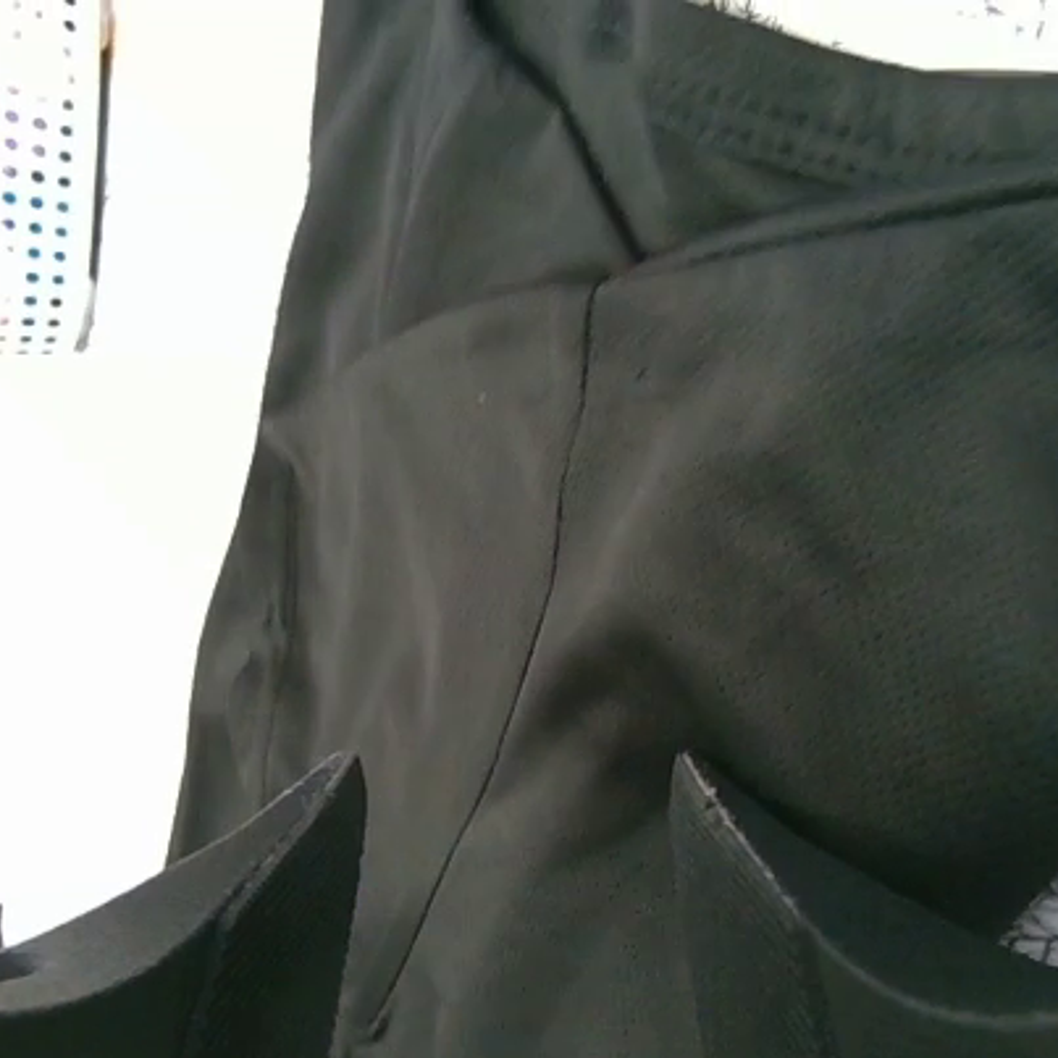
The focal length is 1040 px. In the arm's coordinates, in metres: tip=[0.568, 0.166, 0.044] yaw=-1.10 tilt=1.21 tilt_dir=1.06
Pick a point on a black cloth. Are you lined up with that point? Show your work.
Black cloth: pixel (867, 434)
Where the gripper would land, going straight down: (607, 768)
Error right in the picture ≈ 0.050 m
Error up in the picture ≈ 0.042 m
Picture right, in the arm's axes = (cos(yaw), sin(yaw)) = (cos(-1.10), sin(-1.10)) = (0.454, -0.891)
Picture up, in the arm's axes = (-sin(yaw), cos(yaw)) = (0.891, 0.454)
Move = error right × picture right + error up × picture up = 0.050 × (0.454, -0.891) + 0.042 × (0.891, 0.454) = (0.060, -0.025) m
Goal = tip + move = (0.568, 0.166) + (0.060, -0.025) = (0.628, 0.141) m
Distance to move = √(0.060² + (-0.025)²) = 0.065 m
Lined up (within 0.02 m)? 0.065 ≥ 0.02, so no
